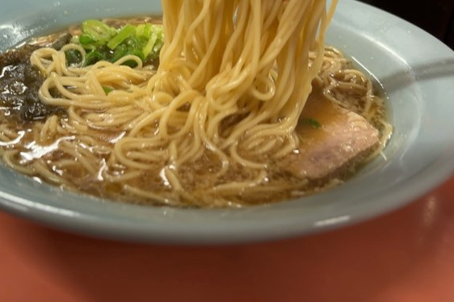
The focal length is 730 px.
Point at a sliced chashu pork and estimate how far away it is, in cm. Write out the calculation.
Position in the image: (330, 140)
Edges: (285, 169), (364, 119)
Span in the image = sqrt((364 - 285)^2 + (169 - 119)^2) = 93 px
Real span ≈ 3.7 cm
Distance = focal length * real span / span in the image = 730 * 3.7 / 93 = 29.0 cm
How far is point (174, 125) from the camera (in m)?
0.31
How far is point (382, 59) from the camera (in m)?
0.34
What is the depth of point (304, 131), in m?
0.31
